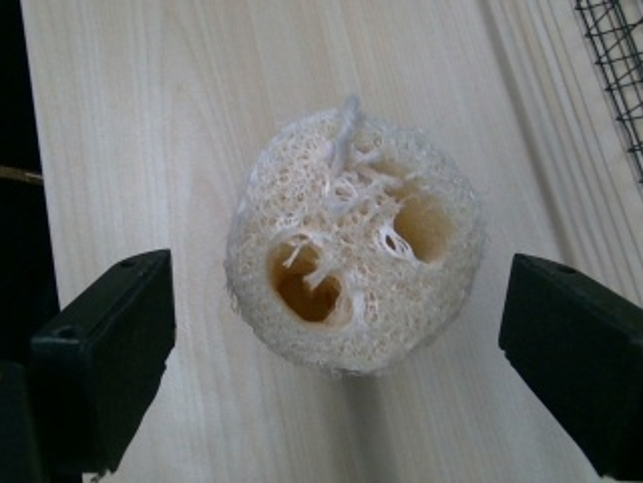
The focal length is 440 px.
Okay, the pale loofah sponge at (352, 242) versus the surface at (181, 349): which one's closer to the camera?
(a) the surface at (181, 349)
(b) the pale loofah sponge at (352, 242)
b
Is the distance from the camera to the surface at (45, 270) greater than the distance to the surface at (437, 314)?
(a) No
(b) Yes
b
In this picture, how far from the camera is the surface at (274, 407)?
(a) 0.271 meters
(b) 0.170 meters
b
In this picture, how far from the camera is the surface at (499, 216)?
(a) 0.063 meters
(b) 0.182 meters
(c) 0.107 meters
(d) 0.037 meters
b
